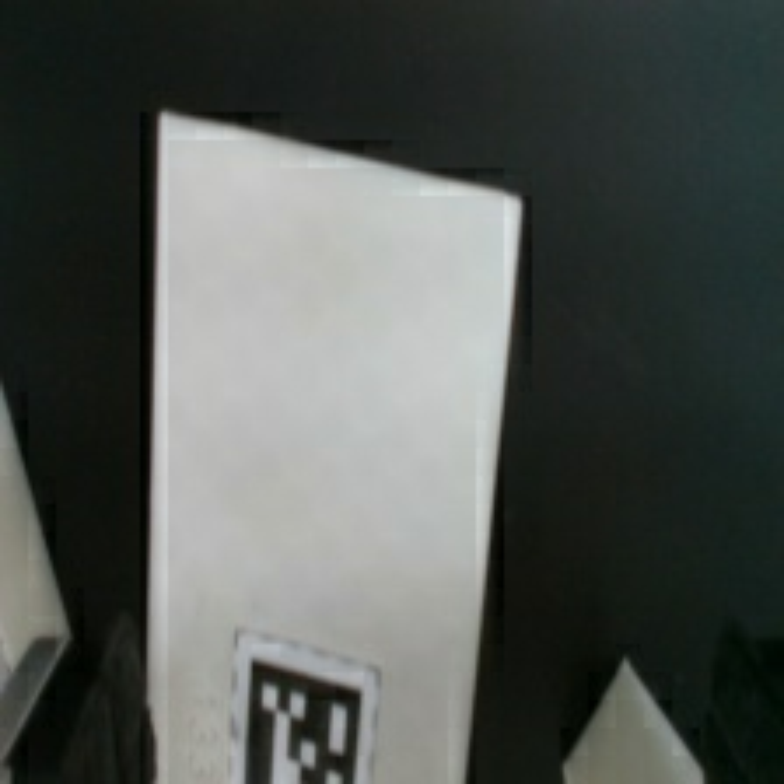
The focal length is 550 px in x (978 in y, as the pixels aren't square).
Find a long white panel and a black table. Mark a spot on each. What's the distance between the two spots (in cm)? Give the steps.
Long white panel: pixel (334, 421), depth ≈ 9.3 cm
Black table: pixel (649, 351), depth ≈ 11.6 cm
Gap in the image plane ≈ 6.4 cm
Depth gap = 11.6 − 9.3 = 2.3 cm
Total distance = √(gap in the image plane² + depth gap²) = √(6.4² + 2.3²) = 6.8 cm
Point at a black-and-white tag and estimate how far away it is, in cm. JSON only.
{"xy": [309, 719], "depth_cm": 9.9}
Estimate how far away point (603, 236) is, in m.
0.11
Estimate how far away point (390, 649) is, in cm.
9.6
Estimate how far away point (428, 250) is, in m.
0.09
